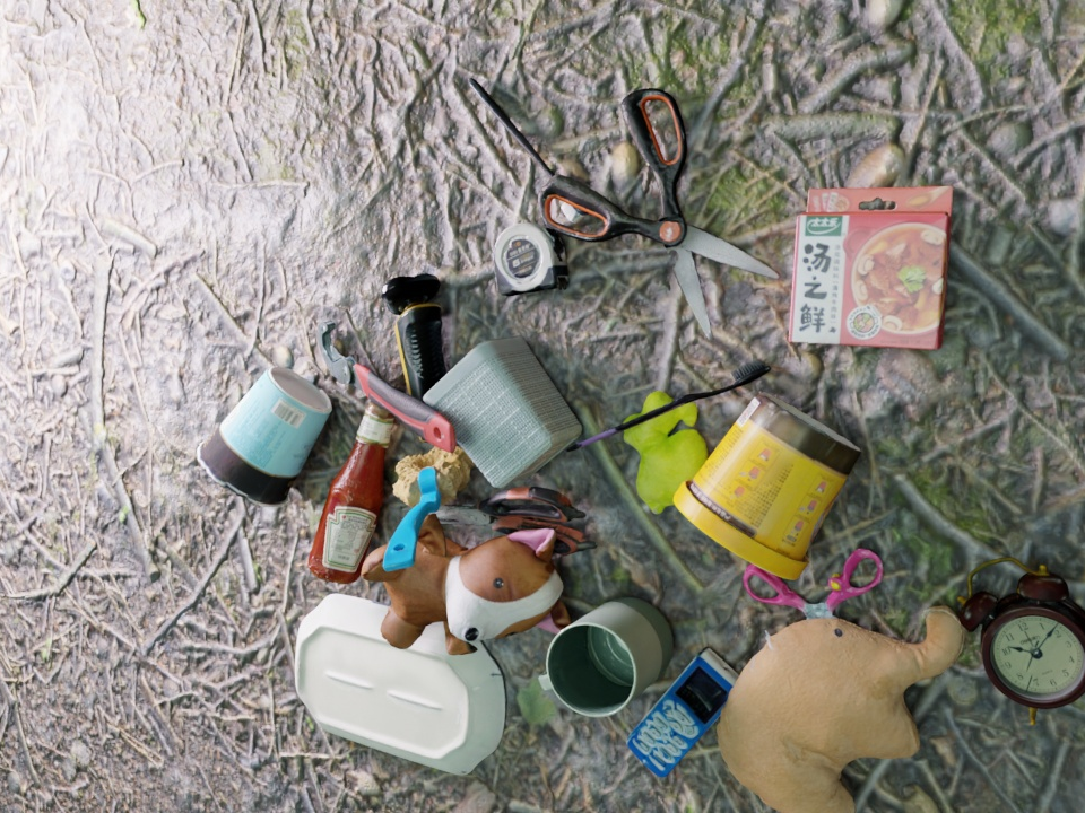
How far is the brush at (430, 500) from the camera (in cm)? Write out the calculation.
Edge pixels: (424, 454), (408, 568)
Physical span across the line of sight ≈ 10.3 cm
Span in pixels = √((424 - 408)² + (568 - 454)²) = 115 px
Focal length ≈ 1040 px
Depth = focal length × physical span / span in pixels = 1040 × 10.3 / 115 = 93.1 cm
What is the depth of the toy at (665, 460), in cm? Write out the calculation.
Edge pixels: (645, 399), (673, 505)
Physical span across the line of sight ≈ 9.7 cm
Span in pixels = √((673 - 645)² + (505 - 399)²) = 110 px
Depth = focal length × physical span / span in pixels = 1040 × 9.7 / 110 = 91.7 cm
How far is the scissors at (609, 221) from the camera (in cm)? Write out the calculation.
Edge pixels: (632, 91), (777, 278)
Physical span across the line of sight ≈ 20.6 cm
Span in pixels = √((777 - 632)² + (278 - 91)²) = 237 px
Depth = focal length × physical span / span in pixels = 1040 × 20.6 / 237 = 90.4 cm
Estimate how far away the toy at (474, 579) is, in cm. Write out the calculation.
Edge pixels: (361, 576), (559, 577)
Physical span across the line of sight ≈ 18.7 cm
Span in pixels = √((559 - 361)² + (577 - 576)²) = 198 px
Depth = focal length × physical span / span in pixels = 1040 × 18.7 / 198 = 98.2 cm
